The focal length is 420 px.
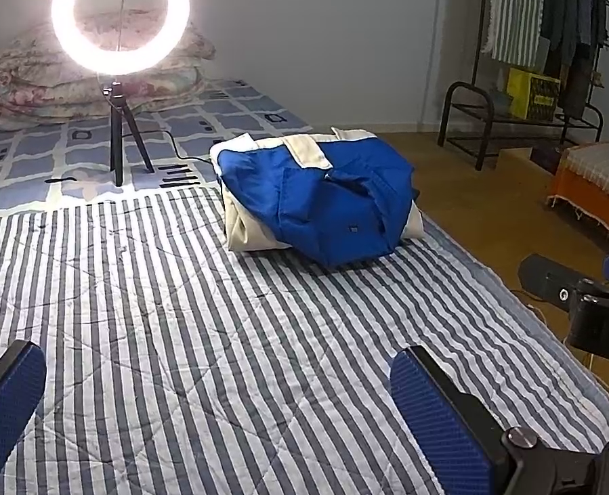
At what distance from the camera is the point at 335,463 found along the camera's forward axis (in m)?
0.377

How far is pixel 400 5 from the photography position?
2030 mm

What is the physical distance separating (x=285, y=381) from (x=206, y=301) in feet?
0.530

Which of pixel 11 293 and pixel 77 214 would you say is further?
pixel 77 214

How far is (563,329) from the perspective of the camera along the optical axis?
1100mm

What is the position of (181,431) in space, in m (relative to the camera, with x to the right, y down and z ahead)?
(-0.115, 0.186, 0.375)

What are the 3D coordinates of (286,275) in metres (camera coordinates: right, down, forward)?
(-0.025, 0.041, 0.613)

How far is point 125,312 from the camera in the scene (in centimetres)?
49.6

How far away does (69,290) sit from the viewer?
507mm

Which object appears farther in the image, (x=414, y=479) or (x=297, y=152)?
(x=297, y=152)

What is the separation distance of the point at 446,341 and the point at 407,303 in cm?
8.6

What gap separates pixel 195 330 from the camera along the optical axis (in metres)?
0.495

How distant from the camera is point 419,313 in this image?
582 millimetres

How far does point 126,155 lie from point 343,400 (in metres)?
0.792

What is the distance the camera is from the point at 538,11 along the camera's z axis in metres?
1.914

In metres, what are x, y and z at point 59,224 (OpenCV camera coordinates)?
(-0.421, -0.038, 0.633)

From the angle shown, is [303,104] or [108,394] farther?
[303,104]

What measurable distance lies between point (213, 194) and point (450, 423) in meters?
0.730

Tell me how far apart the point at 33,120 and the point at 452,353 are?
50.74 inches

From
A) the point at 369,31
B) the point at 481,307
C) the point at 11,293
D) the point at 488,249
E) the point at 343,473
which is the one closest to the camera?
the point at 343,473

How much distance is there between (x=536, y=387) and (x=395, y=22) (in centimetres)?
216.4

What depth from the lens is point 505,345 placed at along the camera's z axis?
1.723ft

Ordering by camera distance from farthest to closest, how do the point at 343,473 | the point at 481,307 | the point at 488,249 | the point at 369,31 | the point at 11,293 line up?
the point at 369,31, the point at 488,249, the point at 481,307, the point at 11,293, the point at 343,473
